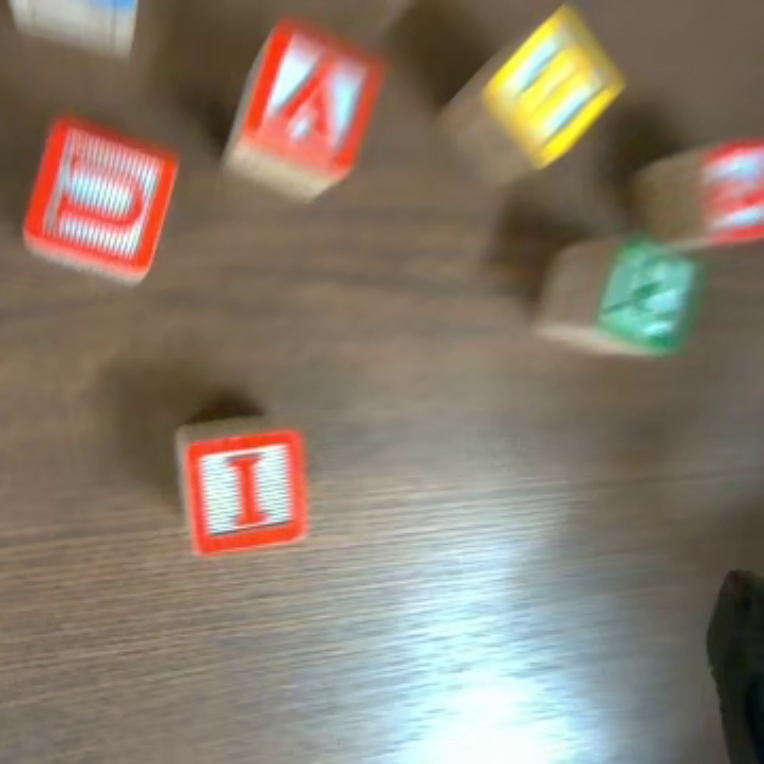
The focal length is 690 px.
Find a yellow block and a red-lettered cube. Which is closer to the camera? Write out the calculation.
Yellow block: at (554, 85), depth ≈ 19.8 cm
Red-lettered cube: at (107, 177), depth ≈ 16.5 cm
Depths: 16.5 < 19.8
Closer to the camera: red-lettered cube
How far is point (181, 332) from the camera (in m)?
0.203
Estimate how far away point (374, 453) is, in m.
0.225
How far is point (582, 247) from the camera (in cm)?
22.9
